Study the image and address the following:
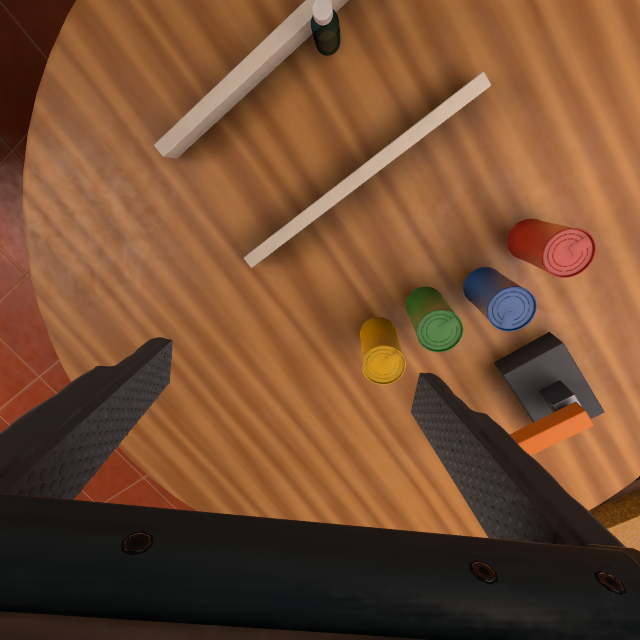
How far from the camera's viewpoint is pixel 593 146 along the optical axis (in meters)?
0.541

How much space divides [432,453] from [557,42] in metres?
0.660

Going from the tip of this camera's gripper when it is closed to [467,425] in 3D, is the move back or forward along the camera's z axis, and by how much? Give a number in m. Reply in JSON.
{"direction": "back", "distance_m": 0.053}

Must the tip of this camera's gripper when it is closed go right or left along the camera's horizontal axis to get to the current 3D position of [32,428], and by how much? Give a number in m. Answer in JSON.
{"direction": "left", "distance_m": 0.065}

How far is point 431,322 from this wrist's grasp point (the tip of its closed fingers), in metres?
0.359

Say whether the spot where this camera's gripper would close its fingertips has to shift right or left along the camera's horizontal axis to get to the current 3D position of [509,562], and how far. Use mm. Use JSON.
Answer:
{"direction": "right", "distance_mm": 47}

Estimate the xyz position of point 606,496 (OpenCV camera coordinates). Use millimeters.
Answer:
(542, 334, 737)

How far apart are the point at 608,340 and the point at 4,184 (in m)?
1.854

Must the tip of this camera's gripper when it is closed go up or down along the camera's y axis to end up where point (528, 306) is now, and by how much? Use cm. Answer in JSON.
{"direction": "up", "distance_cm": 4.8}

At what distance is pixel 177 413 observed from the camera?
29.43 inches

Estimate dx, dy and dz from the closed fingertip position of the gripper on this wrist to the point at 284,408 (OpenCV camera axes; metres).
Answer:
(-0.054, 0.134, 0.520)

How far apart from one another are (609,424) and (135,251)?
2.846 feet

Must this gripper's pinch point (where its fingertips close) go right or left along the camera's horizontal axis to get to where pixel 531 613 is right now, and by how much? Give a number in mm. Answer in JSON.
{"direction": "right", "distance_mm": 46}

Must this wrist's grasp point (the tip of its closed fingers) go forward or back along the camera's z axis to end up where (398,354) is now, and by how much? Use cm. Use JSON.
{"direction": "forward", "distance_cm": 33.7}

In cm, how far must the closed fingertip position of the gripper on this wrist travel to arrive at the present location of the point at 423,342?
36.5

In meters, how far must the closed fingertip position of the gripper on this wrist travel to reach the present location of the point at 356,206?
0.442

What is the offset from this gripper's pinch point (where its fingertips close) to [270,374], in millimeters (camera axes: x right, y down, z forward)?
(-77, 68, 497)

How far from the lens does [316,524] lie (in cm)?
7.3

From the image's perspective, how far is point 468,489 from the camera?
0.143 m

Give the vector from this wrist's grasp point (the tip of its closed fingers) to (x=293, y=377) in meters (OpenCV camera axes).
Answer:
(-0.035, 0.073, 0.496)
